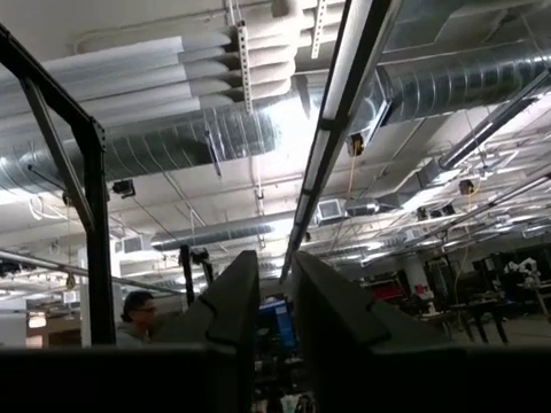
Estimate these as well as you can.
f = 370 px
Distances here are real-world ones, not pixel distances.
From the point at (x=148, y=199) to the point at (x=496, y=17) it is 3.80 meters.
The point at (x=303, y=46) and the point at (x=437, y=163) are 3.27 meters apart.
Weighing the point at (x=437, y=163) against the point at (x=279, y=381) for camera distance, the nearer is the point at (x=279, y=381).
